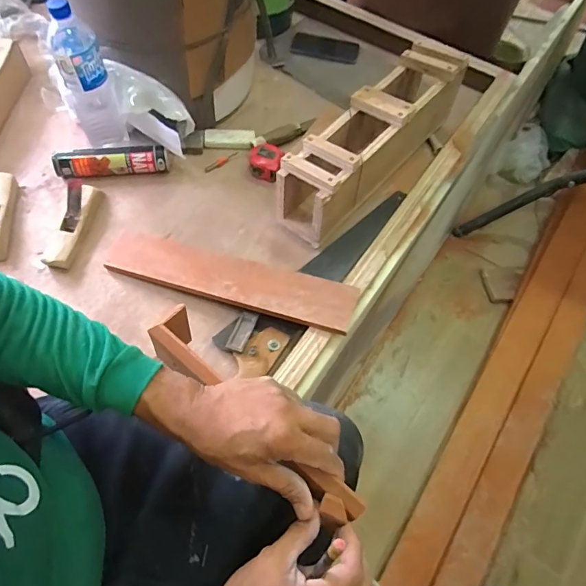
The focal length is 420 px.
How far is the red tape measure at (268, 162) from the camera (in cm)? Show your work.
Edge pixels: (266, 142), (266, 181)
Real size ≈ 7.7 cm
Apparent size = 181 − 142 = 39 px
Depth = focal length × real size ÷ apparent size = 420 × 7.7 ÷ 39 = 82.9 cm
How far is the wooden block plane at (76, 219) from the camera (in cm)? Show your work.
Edge pixels: (87, 184), (57, 269)
Real size ≈ 15.8 cm
Apparent size = √((87 − 57)² + (269 − 184)²) = 90 px
Depth = focal length × real size ÷ apparent size = 420 × 15.8 ÷ 90 = 73.7 cm
